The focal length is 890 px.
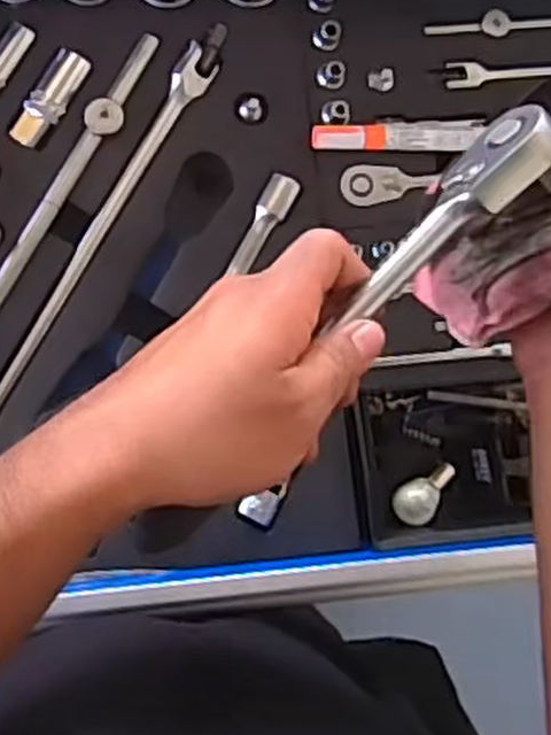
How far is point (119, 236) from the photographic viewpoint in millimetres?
521

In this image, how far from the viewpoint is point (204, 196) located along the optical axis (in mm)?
542

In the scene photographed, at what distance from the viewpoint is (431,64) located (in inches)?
22.11

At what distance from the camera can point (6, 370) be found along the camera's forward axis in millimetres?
509

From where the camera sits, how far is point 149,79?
52.5 centimetres

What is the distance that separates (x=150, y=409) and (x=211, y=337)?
3.6cm

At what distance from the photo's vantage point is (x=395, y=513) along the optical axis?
57.5 cm

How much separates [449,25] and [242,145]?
161 mm

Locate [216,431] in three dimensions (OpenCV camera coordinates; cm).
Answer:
(-2.2, 2.1, 32.2)

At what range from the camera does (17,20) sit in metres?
0.511

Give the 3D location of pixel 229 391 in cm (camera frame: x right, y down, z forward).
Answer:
(-1.8, 0.7, 32.3)

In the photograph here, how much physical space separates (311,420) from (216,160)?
258mm

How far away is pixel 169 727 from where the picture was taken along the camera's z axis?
1.294 ft

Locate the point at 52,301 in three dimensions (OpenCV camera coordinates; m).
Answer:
(-0.132, -0.039, 0.513)

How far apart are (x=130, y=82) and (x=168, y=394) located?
277mm

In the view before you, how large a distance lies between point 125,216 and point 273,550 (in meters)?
0.212

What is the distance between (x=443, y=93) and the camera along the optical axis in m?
0.571
